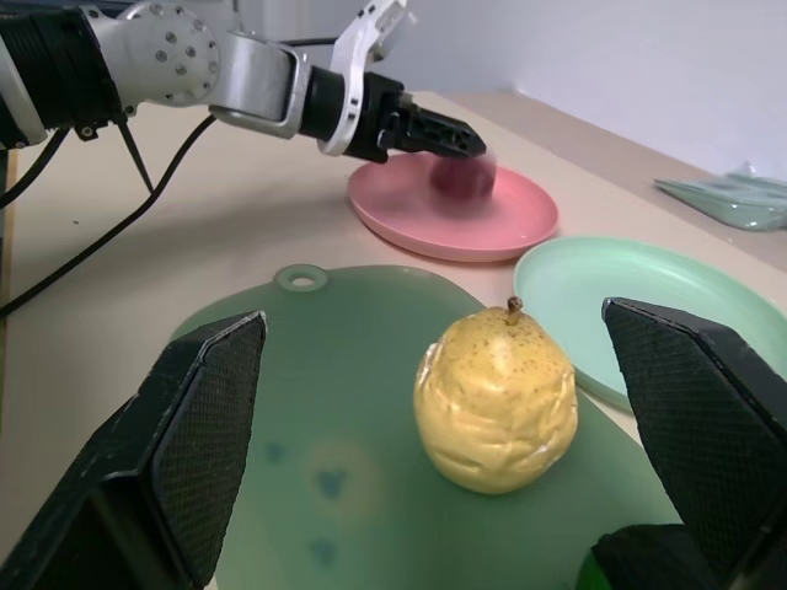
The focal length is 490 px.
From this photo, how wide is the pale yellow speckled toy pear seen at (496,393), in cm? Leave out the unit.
7.0

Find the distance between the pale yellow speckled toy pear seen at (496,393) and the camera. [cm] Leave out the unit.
18.5

